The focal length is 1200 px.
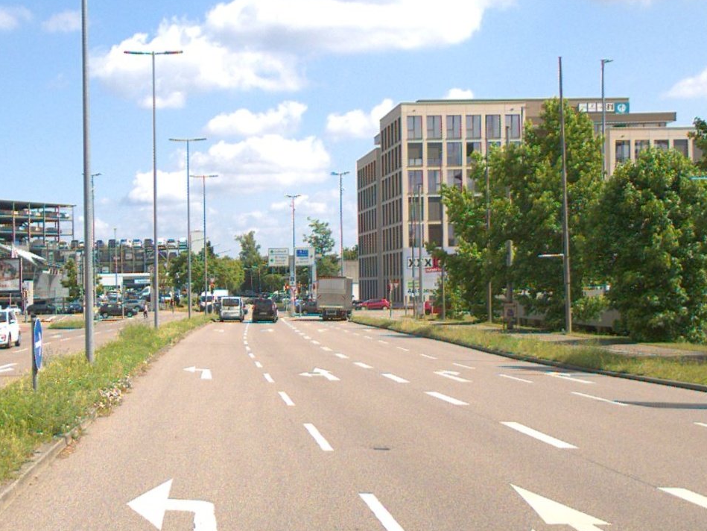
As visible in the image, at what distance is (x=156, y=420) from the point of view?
16.1m

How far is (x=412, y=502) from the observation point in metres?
9.91

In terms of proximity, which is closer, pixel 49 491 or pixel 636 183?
pixel 49 491

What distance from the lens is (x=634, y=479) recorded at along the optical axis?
1157cm

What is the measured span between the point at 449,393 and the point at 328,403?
3909 millimetres

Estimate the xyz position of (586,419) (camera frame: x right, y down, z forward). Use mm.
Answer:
(3395, 2153, 17983)

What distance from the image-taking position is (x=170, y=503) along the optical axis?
9503 millimetres

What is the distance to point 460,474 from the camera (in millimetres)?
11506

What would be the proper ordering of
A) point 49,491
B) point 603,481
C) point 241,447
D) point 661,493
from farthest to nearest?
point 241,447 → point 603,481 → point 661,493 → point 49,491

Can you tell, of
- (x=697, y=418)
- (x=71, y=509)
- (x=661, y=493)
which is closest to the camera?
(x=71, y=509)

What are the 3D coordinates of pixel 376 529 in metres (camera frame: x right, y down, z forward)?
(0.17, 1.82, 8.73)

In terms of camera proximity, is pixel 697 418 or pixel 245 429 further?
pixel 697 418

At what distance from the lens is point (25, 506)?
9.08 metres

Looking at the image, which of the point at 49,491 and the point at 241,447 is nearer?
the point at 49,491

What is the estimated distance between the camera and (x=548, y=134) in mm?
58984

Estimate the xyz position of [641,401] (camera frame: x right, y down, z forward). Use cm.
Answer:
(504, 229, 2171)

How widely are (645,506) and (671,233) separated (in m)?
33.7

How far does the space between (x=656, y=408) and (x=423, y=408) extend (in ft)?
12.9

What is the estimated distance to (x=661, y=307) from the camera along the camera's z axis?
44.6 meters

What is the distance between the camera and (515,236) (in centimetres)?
5825

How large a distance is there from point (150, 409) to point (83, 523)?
9657mm

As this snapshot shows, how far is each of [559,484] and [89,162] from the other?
1689 cm

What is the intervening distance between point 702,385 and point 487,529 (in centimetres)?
1767
